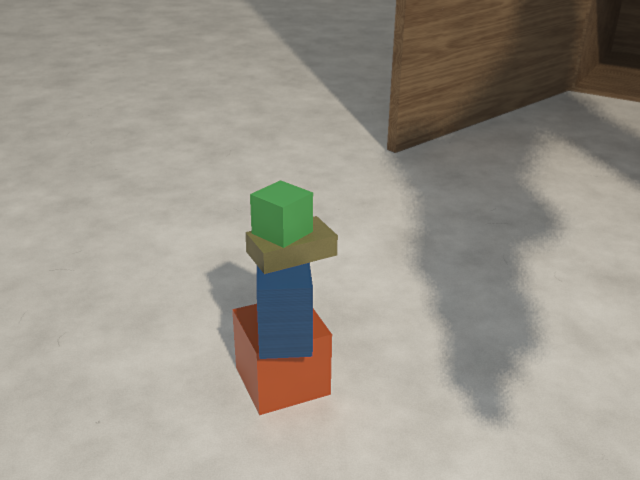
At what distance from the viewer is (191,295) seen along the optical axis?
0.543 meters

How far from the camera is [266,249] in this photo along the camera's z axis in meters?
0.386

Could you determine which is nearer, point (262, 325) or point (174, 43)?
point (262, 325)

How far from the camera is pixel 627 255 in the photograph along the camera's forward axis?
1.984 ft

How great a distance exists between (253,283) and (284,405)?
0.148 m

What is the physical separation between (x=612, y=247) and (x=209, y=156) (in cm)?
44.5

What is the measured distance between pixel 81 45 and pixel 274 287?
1036 millimetres

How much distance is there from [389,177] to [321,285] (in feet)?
0.754

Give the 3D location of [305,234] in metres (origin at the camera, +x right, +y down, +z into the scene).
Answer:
(-0.009, -0.003, 0.399)

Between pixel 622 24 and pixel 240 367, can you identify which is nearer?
pixel 240 367

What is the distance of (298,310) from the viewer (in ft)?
1.260

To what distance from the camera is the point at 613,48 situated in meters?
1.218

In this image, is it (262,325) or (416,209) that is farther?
(416,209)

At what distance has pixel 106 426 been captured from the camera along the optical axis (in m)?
0.418

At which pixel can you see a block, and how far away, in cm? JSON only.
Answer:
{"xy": [295, 251], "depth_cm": 39.2}

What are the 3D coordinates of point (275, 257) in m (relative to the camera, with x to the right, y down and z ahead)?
(-0.025, 0.010, 0.387)

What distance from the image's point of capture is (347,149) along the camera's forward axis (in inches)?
32.17

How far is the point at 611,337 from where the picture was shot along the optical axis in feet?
1.643
